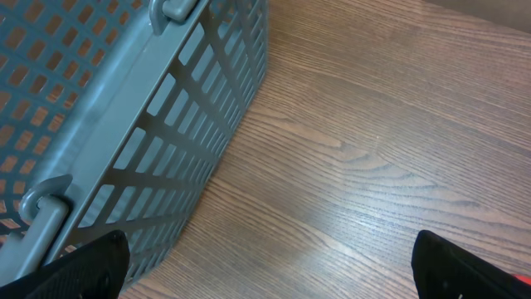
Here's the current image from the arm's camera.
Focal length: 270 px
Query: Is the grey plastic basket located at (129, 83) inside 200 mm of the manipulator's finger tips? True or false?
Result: true
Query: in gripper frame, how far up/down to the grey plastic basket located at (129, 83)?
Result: up: 44 mm
